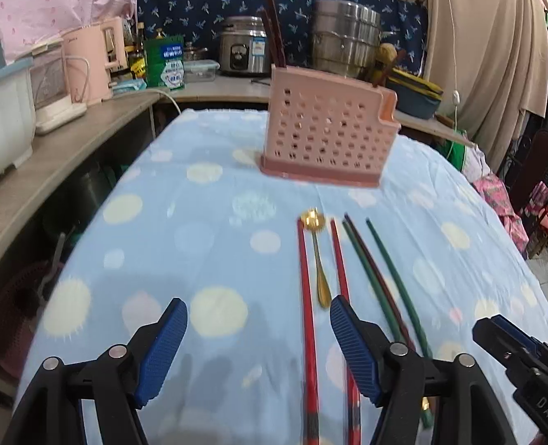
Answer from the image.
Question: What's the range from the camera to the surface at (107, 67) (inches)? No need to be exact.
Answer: 19in

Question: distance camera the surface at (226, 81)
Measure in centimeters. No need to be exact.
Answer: 80cm

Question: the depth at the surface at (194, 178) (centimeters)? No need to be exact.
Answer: 32cm

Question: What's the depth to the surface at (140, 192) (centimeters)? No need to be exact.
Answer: 29cm

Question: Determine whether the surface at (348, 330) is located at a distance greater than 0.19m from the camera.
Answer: nope

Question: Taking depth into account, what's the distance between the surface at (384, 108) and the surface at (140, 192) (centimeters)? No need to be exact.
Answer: 37cm

